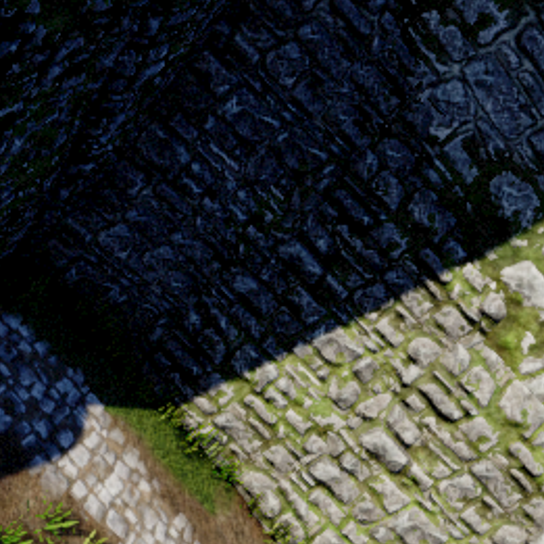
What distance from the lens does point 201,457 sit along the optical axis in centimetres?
1158

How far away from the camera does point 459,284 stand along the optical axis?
36.7 feet

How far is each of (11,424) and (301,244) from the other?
17.2 feet

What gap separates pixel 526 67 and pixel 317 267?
13.9 feet

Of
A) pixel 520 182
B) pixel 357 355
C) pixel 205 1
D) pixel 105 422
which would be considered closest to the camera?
pixel 205 1

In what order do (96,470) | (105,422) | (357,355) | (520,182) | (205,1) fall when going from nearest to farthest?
(205,1), (96,470), (105,422), (520,182), (357,355)

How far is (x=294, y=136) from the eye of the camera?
34.9ft

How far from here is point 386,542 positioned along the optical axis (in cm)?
1234

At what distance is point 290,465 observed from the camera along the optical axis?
12019 mm

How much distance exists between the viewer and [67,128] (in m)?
7.85

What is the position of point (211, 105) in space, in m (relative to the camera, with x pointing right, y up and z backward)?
(-0.97, 2.56, -10.28)

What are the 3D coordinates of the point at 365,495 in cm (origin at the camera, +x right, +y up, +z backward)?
(163, -402, -1210)

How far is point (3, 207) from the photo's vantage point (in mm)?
7849

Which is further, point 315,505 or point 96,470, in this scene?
point 315,505

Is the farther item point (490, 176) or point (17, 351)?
point (490, 176)

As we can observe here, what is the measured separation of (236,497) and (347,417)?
2.42 m

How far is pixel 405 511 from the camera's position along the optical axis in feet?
39.9

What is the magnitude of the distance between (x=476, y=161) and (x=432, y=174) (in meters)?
0.66

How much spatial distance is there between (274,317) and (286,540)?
4119 mm

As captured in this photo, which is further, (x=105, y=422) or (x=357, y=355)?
(x=357, y=355)

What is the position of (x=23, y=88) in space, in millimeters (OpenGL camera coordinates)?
(-2357, 1727, -6138)

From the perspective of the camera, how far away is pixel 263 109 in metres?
10.4

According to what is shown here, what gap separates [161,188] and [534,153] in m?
5.73
